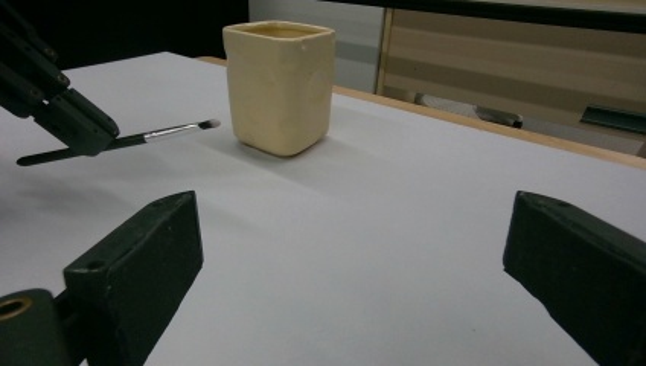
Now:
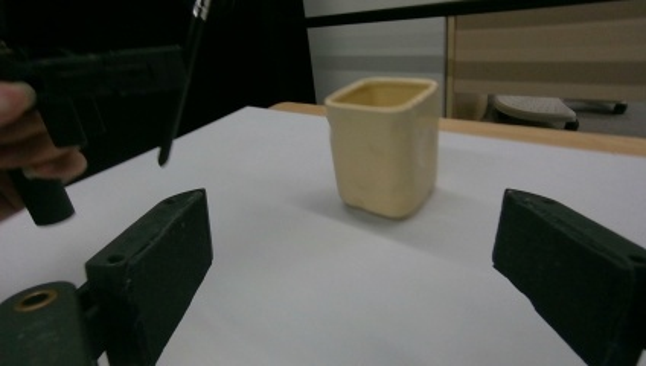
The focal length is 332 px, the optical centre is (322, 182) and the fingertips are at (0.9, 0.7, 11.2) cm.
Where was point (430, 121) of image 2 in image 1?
[322, 65]
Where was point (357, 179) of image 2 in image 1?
[249, 112]
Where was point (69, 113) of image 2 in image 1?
out of view
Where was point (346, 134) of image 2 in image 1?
[240, 62]
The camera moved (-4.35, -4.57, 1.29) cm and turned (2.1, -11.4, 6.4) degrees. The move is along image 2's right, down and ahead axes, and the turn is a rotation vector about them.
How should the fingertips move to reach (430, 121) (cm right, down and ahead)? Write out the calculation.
Match in image 1: (322, 65)
Lens distortion: small
Corrected for the turn = (322, 65) rotated by (-2.1, 11.4, -6.4) degrees = (376, 74)
Shift in x = 376 − 430 = -54 px
Pixels from centre = 376 − 322 = 54 px
Depth = (focal length × move right − pixels from centre × move ahead) ÷ shift = (332 × (-4.35) − 54 × 1.29) ÷ (-54) = (-1444.2 − 69.66) ÷ (-54) = -1513.86 ÷ (-54) = 28.0 cm
Right of the camera = (x − centre x) × depth ÷ focal length = (430 − 322) × 28.0 ÷ 332 = 9.1 cm
Down from the camera = (y − centre y) × depth ÷ focal length = (121 − 182) × 28.0 ÷ 332 = -5.1 cm
Offset = (right, down, depth) − fingertips = (9.1, -5.1, 28.0) − (0.9, 0.7, 11.2) = (8.2, -5.8, 16.8) cm
Between the fingers? no
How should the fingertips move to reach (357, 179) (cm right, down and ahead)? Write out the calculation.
Match in image 1: (249, 112)
Lens distortion: small
Corrected for the turn = (249, 112) rotated by (-2.1, 11.4, -6.4) degrees = (310, 131)
Shift in y = 131 − 179 = -48 px
Pixels from centre = 131 − 182 = -51 px
Depth = (focal length × move down − pixels from centre × move ahead) ÷ shift = (332 × (-4.57) − (-51) × 1.29) ÷ (-48) = (-1517.24 − (-65.79)) ÷ (-48) = -1451.45 ÷ (-48) = 30.2 cm
Right of the camera = (x − centre x) × depth ÷ focal length = (357 − 322) × 30.2 ÷ 332 = 3.2 cm
Down from the camera = (y − centre y) × depth ÷ focal length = (179 − 182) × 30.2 ÷ 332 = -0.3 cm
Offset = (right, down, depth) − fingertips = (3.2, -0.3, 30.2) − (0.9, 0.7, 11.2) = (2.3, -1.0, 19.0) cm
Between the fingers? no
